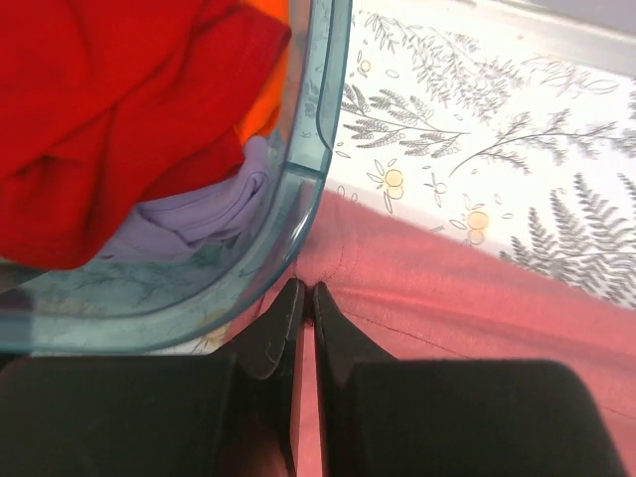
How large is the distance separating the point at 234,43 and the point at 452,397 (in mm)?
174

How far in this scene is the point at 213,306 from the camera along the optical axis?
0.143 metres

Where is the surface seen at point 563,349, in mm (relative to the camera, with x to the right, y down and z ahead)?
(136, 57, 206)

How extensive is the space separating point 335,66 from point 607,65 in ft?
0.640

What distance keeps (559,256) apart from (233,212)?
199mm

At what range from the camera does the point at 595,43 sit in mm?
235

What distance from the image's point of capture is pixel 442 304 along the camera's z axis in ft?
0.607

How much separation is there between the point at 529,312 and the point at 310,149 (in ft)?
0.465

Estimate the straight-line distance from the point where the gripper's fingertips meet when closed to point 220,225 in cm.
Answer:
5.5

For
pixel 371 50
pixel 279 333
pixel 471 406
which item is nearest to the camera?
pixel 471 406

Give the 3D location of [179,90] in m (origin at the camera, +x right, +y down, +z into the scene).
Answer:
(-0.055, -0.064, 0.163)

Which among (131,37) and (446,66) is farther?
(446,66)

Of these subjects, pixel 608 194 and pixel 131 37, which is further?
pixel 608 194

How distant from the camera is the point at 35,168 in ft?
0.474

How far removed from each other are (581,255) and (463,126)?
109 millimetres

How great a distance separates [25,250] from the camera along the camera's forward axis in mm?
148

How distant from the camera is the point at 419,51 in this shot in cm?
22.6

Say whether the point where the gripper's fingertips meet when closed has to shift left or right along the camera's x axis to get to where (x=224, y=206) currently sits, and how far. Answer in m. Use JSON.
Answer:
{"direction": "left", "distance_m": 0.036}

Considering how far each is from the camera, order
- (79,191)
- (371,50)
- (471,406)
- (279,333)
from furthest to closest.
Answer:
(371,50) > (79,191) > (279,333) > (471,406)

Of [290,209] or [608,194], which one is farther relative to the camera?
[608,194]

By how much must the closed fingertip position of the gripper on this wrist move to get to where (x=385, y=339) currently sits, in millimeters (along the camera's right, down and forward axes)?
(35, 26, 25)

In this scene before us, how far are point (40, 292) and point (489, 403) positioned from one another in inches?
9.57

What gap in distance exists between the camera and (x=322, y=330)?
0.311 feet

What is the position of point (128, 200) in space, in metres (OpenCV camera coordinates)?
(-0.071, -0.016, 0.152)

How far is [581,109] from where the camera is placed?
0.772ft

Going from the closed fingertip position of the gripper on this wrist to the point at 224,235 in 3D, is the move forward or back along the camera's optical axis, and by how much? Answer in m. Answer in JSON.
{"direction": "forward", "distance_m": 0.041}

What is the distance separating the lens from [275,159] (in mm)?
162
